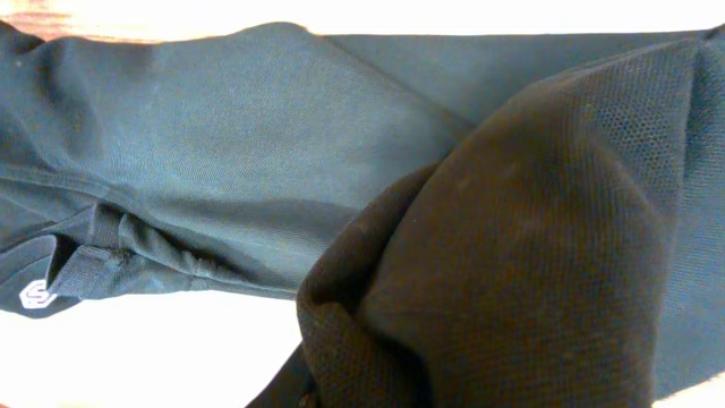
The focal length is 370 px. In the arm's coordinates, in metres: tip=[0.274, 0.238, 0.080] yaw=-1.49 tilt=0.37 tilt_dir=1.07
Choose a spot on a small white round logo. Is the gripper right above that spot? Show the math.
Small white round logo: at (36, 298)
Spot straight below the gripper: (418, 235)
Error right in the image ≈ -0.242 m
Error up in the image ≈ -0.060 m
Image right, in the arm's axes = (cos(yaw), sin(yaw)) = (cos(-1.49), sin(-1.49)) = (0.081, -0.997)
Image up, in the arm's axes = (-sin(yaw), cos(yaw)) = (0.997, 0.081)
Move = error right × image right + error up × image up = -0.242 × (0.081, -0.997) + (-0.060) × (0.997, 0.081) = (-0.079, 0.236) m
Target = tip + move = (0.274, 0.238) + (-0.079, 0.236) = (0.195, 0.474) m
Length of the move = √((-0.079)² + 0.236²) = 0.249 m
Lined up (within 0.02 m)? 0.249 ≥ 0.02, so no
